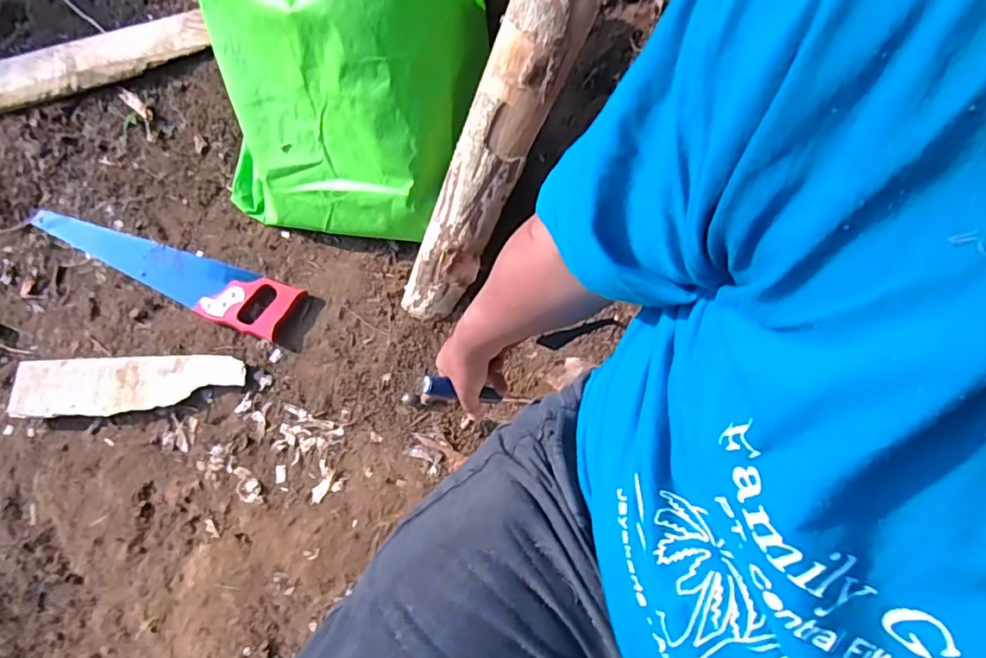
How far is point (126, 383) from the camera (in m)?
0.819
